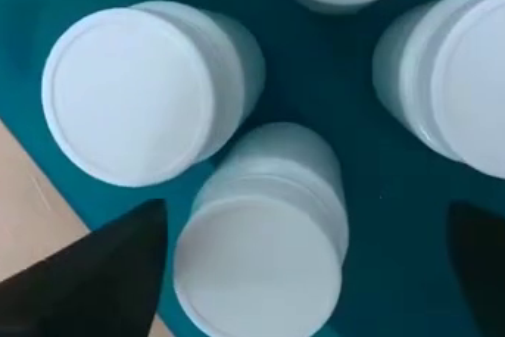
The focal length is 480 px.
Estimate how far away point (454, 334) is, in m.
0.172
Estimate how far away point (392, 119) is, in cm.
15.9
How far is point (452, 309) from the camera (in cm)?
17.0
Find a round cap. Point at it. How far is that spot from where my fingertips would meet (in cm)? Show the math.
Where the fingertips would meet: at (310, 221), depth ≈ 11.0 cm
Round cap: at (125, 74), depth ≈ 9.2 cm
Ahead = object depth − fingertip depth = 9.2 − 11.0 = -1.8 cm
Right of the fingertips ≈ -3.7 cm
Down from the fingertips ≈ -3.1 cm
Straight-line distance = √(ahead² + right² + down²) = √((-1.8)² + (-3.7)² + (-3.1)²) = 5.2 cm
